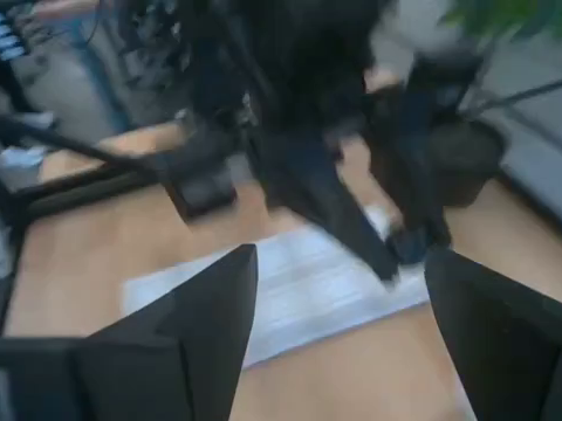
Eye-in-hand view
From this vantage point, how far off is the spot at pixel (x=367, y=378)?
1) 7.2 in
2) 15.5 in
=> 2
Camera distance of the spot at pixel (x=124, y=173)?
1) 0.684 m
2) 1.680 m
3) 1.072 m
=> 1
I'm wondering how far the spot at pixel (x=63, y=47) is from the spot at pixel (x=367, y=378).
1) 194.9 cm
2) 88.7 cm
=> 1
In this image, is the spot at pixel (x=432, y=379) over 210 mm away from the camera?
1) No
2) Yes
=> 2
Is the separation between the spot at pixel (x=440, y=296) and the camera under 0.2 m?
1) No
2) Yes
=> 2
